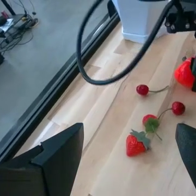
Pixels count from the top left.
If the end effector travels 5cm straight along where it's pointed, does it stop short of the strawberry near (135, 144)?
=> yep
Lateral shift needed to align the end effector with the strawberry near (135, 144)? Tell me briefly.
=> Just about 2.2cm to the right.
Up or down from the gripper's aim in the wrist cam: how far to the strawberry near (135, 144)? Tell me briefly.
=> The strawberry near (135, 144) is 10.3cm down.
